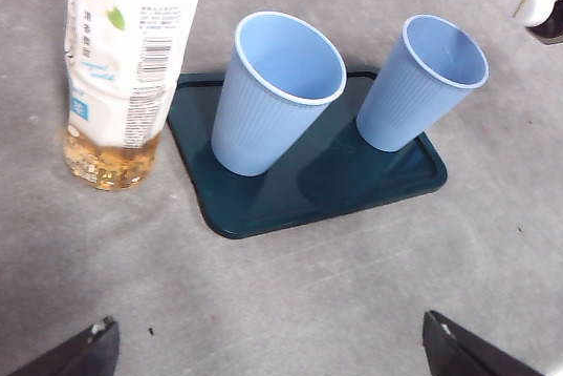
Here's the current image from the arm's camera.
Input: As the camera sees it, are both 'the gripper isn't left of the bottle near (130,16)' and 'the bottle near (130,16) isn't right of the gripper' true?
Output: yes
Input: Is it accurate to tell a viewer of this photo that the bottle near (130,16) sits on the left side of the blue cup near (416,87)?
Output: yes
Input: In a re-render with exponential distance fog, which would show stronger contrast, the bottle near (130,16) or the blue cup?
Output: the bottle
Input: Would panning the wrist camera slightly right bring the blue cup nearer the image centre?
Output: yes
